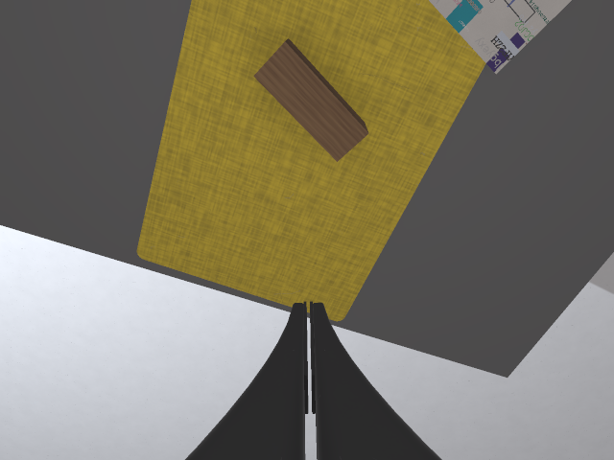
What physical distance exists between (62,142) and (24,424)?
7.507 feet

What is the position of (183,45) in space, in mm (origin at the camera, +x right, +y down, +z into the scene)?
(-100, -150, 336)

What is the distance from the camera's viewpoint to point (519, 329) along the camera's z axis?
18.34 inches

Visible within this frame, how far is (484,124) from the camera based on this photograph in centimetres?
35.9

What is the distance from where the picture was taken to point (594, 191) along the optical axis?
385 millimetres

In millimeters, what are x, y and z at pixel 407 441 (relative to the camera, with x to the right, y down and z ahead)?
(19, 40, 77)

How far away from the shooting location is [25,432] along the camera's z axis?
2077mm

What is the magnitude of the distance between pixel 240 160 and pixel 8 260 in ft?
5.34

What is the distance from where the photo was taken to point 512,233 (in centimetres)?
40.9

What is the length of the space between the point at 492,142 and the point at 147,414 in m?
2.10

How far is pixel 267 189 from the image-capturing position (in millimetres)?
394

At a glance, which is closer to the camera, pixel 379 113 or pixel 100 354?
pixel 379 113

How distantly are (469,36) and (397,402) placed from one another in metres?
1.85

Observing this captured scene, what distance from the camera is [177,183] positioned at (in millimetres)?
394

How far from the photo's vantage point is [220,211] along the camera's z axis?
1.332ft

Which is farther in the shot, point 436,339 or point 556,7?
point 436,339

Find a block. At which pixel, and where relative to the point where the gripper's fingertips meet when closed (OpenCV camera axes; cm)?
(312, 101), offset (0.4, -12.7, 18.9)

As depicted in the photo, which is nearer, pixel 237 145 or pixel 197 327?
pixel 237 145
